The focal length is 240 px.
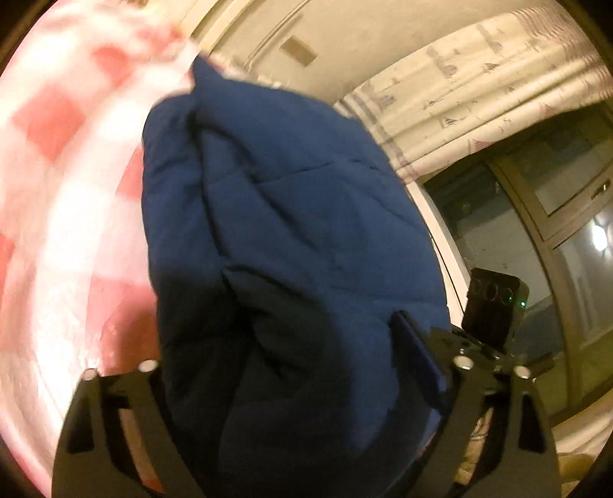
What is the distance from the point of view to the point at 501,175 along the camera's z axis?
0.87 m

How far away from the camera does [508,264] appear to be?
2.849 ft

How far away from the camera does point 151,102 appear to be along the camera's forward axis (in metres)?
0.16

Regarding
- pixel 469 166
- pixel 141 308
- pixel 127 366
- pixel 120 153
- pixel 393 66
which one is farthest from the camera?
pixel 469 166

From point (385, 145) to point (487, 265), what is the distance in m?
0.81

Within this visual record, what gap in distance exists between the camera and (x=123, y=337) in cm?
8.5

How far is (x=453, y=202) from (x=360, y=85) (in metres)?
0.81

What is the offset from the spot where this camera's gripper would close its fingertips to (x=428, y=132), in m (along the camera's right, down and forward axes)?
(0.465, -0.485, 0.590)

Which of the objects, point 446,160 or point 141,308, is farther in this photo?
point 446,160

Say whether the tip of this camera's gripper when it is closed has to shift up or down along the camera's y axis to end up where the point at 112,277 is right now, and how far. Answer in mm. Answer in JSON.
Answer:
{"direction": "up", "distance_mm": 22}

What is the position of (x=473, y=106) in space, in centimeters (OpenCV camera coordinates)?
(63.3, -54.8, 59.1)

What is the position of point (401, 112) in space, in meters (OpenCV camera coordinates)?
(0.421, -0.610, 0.840)

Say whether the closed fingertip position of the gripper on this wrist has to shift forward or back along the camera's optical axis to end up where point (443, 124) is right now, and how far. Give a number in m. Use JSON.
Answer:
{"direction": "forward", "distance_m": 0.549}

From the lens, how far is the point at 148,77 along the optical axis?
0.17 meters

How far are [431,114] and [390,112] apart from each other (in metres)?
0.20

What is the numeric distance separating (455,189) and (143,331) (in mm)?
1379

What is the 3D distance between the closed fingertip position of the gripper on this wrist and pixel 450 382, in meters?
0.09

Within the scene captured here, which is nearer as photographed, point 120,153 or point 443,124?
point 120,153

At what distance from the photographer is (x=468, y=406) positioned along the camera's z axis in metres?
0.05

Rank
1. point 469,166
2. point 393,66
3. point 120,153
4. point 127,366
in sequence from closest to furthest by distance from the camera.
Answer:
point 127,366 < point 120,153 < point 393,66 < point 469,166

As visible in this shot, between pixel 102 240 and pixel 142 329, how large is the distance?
0.179 feet

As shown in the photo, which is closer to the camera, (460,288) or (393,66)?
(460,288)

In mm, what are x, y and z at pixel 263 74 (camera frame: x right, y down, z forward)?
(-201, -852, 884)

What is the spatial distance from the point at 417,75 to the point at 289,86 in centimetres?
61.9

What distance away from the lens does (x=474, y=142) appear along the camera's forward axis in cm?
54.4

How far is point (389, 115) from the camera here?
33.93 inches

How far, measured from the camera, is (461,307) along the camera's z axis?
1.983 ft
